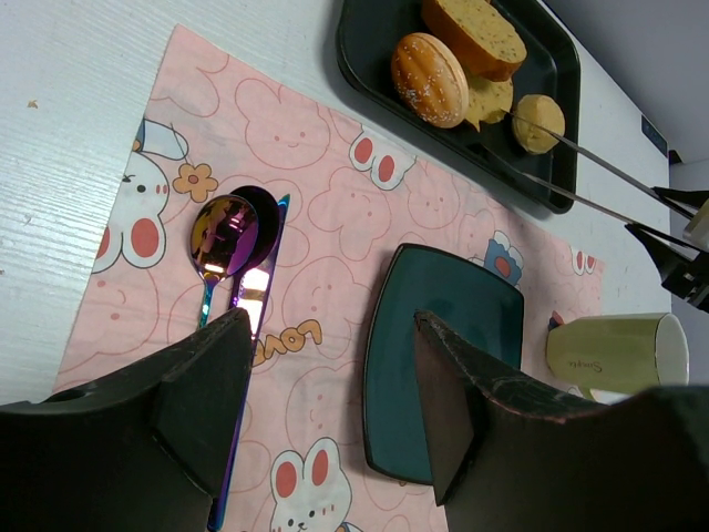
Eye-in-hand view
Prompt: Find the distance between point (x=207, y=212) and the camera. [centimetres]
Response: 24.9 centimetres

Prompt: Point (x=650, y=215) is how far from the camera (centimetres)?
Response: 69.5 centimetres

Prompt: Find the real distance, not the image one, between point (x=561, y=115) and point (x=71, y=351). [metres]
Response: 0.501 metres

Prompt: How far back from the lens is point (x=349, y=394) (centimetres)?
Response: 32.0 centimetres

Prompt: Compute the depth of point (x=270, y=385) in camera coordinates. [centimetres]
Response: 28.7 centimetres

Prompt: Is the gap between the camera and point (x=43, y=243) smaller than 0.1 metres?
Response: no

